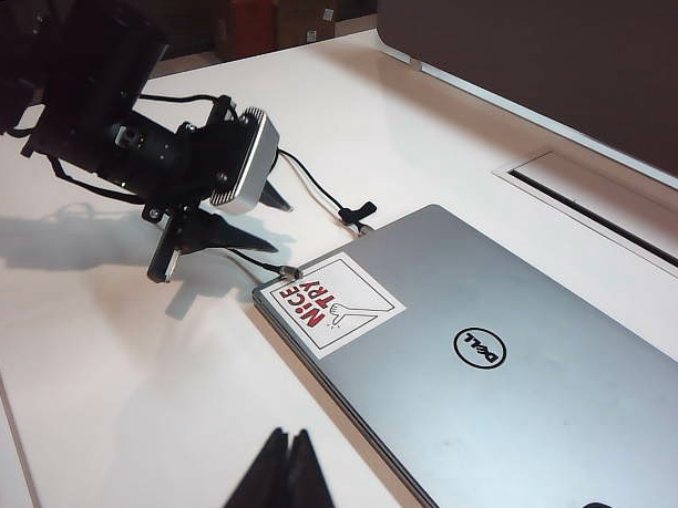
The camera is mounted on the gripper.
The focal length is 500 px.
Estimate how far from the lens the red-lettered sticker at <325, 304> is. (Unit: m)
0.426 meters

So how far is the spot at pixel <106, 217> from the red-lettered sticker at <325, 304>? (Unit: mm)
275 millimeters

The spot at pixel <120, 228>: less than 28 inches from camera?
yes

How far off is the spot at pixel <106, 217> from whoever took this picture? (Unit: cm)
54.0 centimeters

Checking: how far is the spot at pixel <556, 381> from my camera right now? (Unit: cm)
37.4 centimeters

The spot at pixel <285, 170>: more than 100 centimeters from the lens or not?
no

